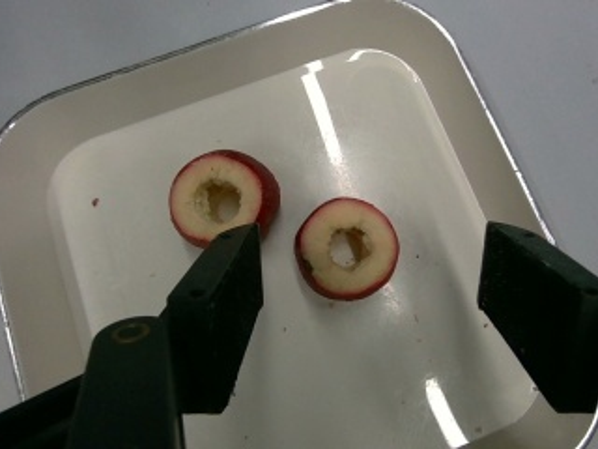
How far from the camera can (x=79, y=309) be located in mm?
133

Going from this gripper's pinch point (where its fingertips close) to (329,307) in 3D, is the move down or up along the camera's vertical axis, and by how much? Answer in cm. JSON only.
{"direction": "down", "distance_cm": 1.9}

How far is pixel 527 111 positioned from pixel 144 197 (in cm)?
13.5

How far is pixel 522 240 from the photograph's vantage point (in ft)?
0.255

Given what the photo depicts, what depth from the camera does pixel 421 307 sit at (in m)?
0.124

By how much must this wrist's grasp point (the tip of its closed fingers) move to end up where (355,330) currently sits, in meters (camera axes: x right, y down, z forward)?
(-0.001, 0.026, 0.013)

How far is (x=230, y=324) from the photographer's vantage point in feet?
0.248

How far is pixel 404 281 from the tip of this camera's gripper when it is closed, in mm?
24

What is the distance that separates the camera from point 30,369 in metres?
0.117

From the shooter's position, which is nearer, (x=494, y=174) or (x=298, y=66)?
(x=494, y=174)

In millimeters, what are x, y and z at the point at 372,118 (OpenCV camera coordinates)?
(26, -36, 138)

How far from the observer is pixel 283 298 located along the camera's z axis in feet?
0.420

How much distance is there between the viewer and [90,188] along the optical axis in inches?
5.52

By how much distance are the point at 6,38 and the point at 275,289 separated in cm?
13.5

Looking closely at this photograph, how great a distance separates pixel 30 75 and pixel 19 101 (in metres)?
0.010

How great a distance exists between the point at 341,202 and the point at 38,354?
95 millimetres

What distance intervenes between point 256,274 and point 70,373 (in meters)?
0.075

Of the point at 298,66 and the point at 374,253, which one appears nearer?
the point at 374,253

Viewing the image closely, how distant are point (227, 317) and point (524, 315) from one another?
5.6 centimetres

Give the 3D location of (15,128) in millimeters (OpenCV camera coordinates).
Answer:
(-84, -29, 129)

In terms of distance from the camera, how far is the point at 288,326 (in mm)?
126

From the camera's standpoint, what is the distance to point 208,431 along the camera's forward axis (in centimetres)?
12.3

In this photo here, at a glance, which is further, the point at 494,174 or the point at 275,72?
the point at 275,72

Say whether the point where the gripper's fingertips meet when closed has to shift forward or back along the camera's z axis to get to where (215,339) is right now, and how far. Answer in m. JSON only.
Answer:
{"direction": "back", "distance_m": 0.043}

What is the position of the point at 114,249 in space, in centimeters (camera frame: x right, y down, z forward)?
(-5.8, 0.8, 13.6)
